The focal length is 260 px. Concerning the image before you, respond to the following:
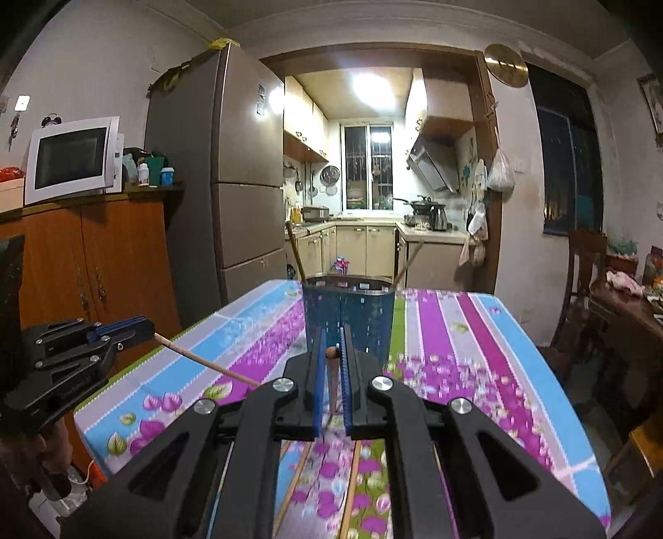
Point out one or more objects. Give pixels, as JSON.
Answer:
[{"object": "holder", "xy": [348, 319]}, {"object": "dark wooden chair", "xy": [580, 290]}]

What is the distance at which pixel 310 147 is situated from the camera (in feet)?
8.452

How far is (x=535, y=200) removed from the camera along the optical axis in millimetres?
1194

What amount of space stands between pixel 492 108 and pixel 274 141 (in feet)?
4.445

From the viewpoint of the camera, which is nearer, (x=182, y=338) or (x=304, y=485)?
(x=304, y=485)

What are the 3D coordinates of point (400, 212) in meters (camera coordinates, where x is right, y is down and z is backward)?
(0.963, -0.887, -3.504)

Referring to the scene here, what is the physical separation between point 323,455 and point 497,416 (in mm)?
244

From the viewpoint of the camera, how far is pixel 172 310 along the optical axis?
3.173ft

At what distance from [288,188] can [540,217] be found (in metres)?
2.682

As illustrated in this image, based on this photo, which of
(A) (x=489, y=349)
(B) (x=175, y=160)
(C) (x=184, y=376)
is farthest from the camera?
(B) (x=175, y=160)

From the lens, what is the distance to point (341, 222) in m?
3.189

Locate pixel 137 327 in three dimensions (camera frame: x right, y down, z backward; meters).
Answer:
(-0.153, 0.041, -0.152)

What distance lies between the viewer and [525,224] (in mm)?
1249

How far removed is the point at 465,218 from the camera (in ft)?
6.523

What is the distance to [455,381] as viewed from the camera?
350 millimetres

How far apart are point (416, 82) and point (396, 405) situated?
242.4 cm

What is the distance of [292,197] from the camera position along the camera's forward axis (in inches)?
121.87

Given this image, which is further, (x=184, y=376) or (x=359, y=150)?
(x=359, y=150)
